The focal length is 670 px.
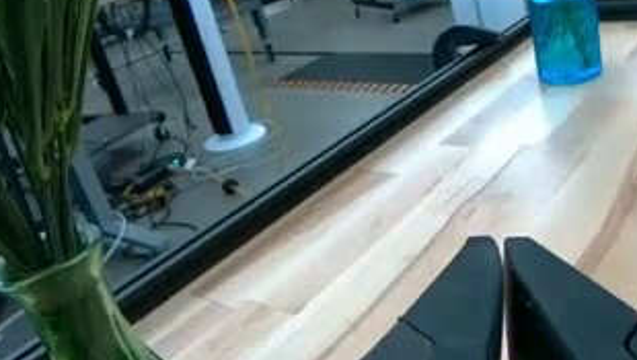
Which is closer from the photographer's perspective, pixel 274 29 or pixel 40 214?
pixel 40 214

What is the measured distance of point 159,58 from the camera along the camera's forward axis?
465.9cm

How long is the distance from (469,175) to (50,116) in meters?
0.33

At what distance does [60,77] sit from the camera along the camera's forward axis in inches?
8.40

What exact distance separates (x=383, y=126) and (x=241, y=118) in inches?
104.44

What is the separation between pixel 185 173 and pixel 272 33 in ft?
7.62

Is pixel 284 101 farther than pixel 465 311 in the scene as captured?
Yes

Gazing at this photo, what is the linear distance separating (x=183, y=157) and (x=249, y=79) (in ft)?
3.63

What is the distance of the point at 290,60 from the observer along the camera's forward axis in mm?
4328

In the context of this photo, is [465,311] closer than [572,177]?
Yes

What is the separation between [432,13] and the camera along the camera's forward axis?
4513 millimetres

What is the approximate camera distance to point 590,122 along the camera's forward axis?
504 mm

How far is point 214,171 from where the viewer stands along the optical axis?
2.99m

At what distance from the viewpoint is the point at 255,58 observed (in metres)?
4.59

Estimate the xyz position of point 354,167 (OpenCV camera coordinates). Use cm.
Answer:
(3.1, -1.1, 54.9)

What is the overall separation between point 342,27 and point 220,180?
2.28 m

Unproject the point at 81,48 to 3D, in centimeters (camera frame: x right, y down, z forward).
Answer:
(-7.1, -4.1, 21.7)

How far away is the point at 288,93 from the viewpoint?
3.71 m

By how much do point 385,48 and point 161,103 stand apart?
1.33 meters

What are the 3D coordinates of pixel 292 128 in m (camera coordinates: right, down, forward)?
(-0.107, -0.247, 3.225)

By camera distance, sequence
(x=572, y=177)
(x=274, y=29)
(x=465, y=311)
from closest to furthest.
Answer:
(x=465, y=311) → (x=572, y=177) → (x=274, y=29)

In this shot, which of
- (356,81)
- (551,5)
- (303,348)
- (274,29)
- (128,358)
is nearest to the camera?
(128,358)

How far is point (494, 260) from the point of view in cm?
9.2
